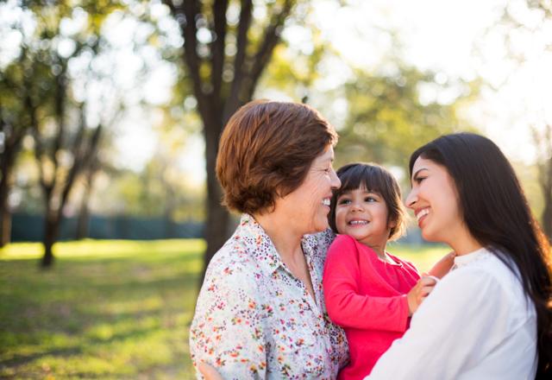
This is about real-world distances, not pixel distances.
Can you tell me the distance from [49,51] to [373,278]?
623 inches

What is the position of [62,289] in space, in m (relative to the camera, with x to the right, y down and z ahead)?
(-5.14, 2.40, 13.73)

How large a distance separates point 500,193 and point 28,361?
22.9ft

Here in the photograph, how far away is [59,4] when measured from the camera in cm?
1184

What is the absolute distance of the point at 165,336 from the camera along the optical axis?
902 centimetres

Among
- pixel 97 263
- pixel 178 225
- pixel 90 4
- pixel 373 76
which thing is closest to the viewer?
pixel 90 4

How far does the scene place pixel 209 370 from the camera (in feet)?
7.00

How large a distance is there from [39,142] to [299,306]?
18.6 metres

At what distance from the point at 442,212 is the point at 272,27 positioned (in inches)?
271

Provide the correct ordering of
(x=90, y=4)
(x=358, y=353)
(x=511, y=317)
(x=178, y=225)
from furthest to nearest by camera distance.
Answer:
1. (x=178, y=225)
2. (x=90, y=4)
3. (x=358, y=353)
4. (x=511, y=317)

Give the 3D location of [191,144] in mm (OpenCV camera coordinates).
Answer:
(-3379, -1819, 22906)

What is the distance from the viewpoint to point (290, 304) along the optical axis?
7.84ft

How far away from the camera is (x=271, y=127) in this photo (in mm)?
2422

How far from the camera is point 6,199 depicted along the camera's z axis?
75.0ft

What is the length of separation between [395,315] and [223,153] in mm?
1018

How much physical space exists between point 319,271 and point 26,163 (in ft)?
120

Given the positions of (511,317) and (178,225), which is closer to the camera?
(511,317)

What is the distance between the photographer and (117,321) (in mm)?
10133

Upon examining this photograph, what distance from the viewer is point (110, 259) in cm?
2312

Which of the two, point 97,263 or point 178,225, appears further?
point 178,225

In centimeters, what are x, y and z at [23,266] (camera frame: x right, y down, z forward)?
(-797, 241, 1802)

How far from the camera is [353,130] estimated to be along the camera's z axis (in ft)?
61.9
